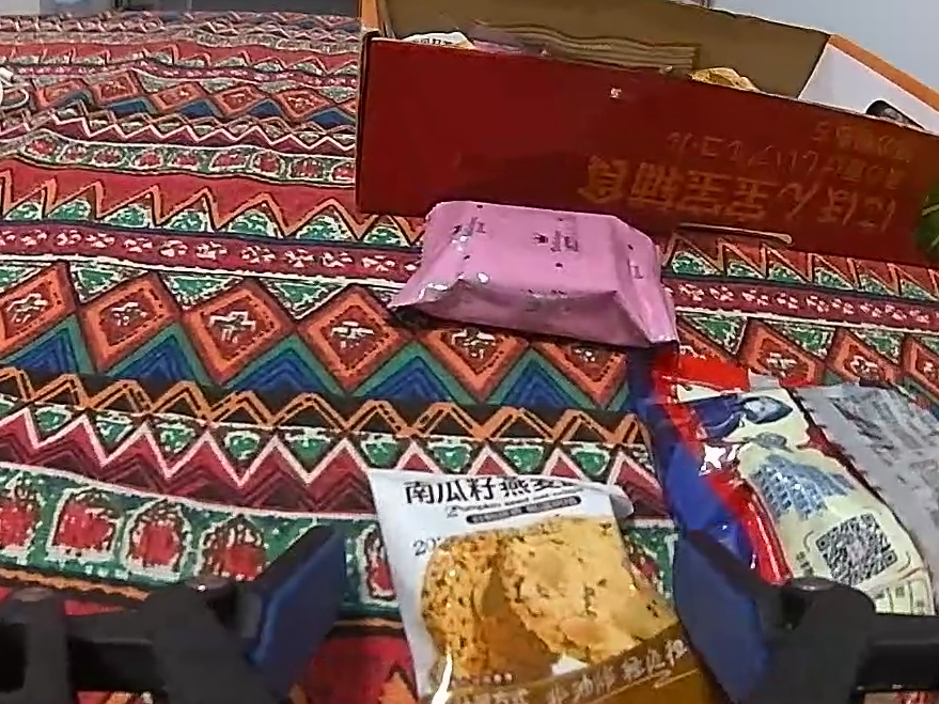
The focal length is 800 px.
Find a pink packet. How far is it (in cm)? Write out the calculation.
Position in the image: (574, 275)
Edges: (423, 253), (662, 287)
Span in the image = sqrt((662 - 423)^2 + (287 - 253)^2) = 241 px
Real span ≈ 7.8 cm
Depth = focal length * real span / span in the image = 800 * 7.8 / 241 = 25.9 cm
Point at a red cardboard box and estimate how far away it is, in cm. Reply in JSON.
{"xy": [604, 121], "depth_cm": 29.0}
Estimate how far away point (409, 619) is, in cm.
14.9
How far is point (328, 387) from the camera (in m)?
0.214
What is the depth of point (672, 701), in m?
0.136
